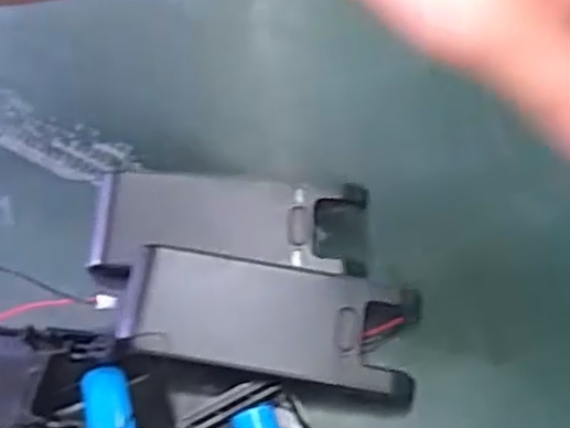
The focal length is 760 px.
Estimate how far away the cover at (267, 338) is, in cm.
26.7
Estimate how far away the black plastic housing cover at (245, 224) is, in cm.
28.8
